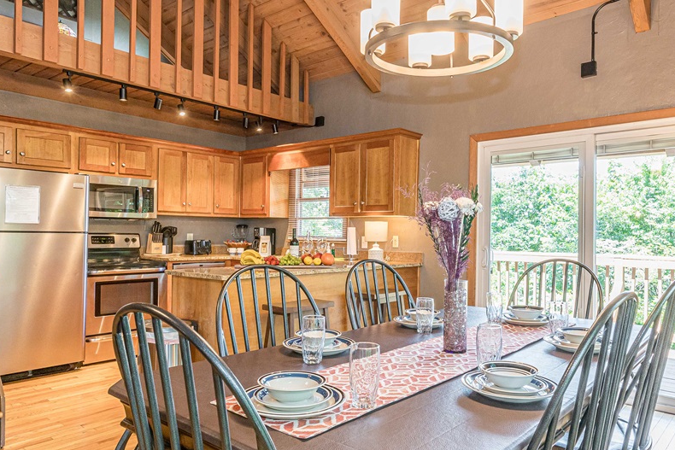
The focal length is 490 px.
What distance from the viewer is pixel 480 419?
1.16 meters

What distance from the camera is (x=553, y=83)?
149 inches

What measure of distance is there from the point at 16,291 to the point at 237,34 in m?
2.87

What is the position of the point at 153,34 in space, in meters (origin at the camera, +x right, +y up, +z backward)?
(-1.48, 1.54, -4.17)

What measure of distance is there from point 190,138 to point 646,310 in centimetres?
505

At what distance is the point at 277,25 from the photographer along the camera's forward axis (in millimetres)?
5209

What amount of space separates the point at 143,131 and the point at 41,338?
2523mm

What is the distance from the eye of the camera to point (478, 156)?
13.8 ft

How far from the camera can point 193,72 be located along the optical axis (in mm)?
4468

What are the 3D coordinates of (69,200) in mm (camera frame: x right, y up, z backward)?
(-2202, 197, -4232)

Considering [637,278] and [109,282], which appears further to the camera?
[109,282]

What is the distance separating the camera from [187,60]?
5.73 meters

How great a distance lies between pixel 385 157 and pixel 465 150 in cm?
72

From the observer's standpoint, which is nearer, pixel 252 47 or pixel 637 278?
pixel 637 278

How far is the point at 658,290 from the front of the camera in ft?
11.4

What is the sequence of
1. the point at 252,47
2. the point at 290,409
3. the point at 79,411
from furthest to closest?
1. the point at 252,47
2. the point at 79,411
3. the point at 290,409

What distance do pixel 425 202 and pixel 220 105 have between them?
3391mm

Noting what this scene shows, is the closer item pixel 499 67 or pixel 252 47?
pixel 499 67

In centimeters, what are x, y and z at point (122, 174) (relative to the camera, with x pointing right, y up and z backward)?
(-211, 49, -503)

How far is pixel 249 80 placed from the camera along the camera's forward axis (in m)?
4.86

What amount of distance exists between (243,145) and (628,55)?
4.55 meters

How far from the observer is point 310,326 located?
184 cm

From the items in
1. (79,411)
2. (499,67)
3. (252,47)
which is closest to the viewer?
(79,411)
